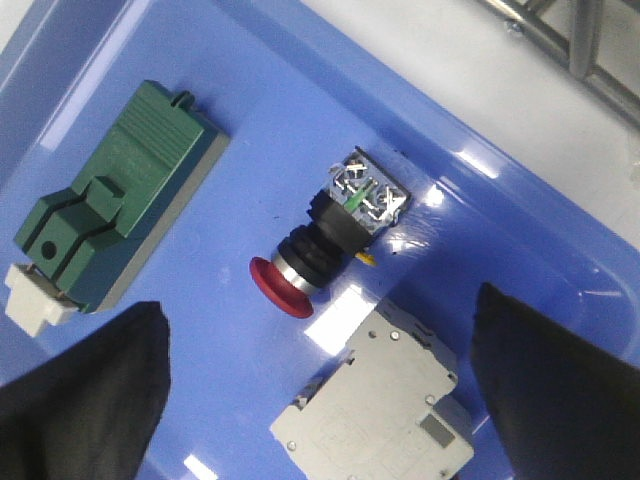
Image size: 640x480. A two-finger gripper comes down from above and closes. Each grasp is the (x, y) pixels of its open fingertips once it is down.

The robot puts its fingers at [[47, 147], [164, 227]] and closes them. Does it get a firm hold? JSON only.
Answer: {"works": false, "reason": "misses"}

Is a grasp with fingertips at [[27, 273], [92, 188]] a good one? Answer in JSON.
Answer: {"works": true}

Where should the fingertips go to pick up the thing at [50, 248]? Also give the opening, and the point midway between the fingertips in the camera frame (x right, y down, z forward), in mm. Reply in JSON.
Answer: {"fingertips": [[29, 201], [109, 287]], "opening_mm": 64, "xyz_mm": [-124, 13, 242]}

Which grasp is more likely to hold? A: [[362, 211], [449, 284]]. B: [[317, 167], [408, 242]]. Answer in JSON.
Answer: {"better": "B", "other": "finger_hits_object"}

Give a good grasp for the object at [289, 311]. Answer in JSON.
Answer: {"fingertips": [[282, 215], [359, 286]]}

